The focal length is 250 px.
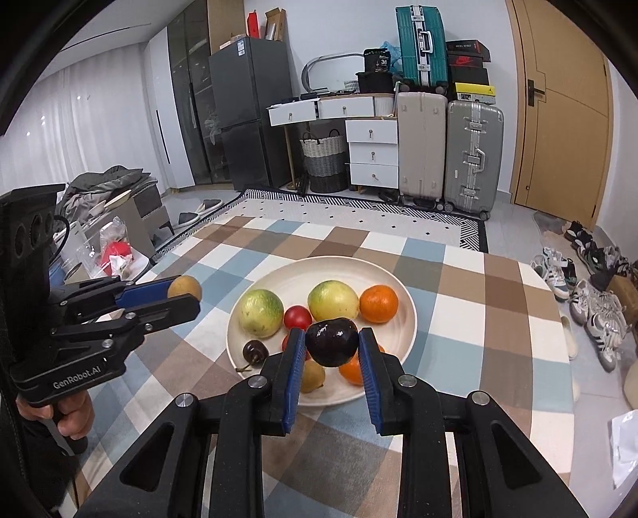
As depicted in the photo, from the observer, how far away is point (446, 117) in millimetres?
1119

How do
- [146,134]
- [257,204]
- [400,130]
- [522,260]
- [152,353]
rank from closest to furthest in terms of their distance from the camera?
[152,353] → [522,260] → [400,130] → [257,204] → [146,134]

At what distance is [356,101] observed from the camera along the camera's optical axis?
128.1 cm

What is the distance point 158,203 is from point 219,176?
1.061 metres

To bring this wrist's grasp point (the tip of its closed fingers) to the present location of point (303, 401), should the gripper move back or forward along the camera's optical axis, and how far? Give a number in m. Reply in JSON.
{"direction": "forward", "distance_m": 0.047}

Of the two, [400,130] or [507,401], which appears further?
[400,130]

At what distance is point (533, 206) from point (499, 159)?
2.847ft

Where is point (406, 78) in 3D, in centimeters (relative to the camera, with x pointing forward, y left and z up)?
(110.0, -47.3, 122.8)

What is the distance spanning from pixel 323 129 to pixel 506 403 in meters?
2.299

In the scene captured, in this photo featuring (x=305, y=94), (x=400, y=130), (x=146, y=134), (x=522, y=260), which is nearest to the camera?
(x=522, y=260)

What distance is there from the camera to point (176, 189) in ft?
9.350

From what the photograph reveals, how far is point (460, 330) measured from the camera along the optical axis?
0.767 feet

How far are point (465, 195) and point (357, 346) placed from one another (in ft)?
5.113

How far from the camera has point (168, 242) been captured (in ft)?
5.153

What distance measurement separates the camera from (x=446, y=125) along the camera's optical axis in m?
1.153

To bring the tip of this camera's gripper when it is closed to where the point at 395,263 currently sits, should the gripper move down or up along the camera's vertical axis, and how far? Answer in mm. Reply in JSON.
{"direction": "up", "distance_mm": 52}

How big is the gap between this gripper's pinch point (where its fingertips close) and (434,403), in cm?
7.3

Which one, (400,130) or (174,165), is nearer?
(400,130)

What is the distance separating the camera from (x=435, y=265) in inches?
12.74

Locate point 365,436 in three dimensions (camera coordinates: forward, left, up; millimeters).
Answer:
(165, -28, -131)

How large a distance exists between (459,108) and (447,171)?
0.423m

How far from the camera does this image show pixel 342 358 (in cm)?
11.8

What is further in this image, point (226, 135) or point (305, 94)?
point (226, 135)

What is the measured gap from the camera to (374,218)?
1446 mm

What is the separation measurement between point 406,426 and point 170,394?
25.4 cm

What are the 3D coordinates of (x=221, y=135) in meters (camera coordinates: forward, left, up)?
(1.871, 1.041, 1.328)

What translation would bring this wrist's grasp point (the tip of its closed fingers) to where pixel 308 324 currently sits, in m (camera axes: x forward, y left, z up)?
(0.111, 0.023, -0.012)
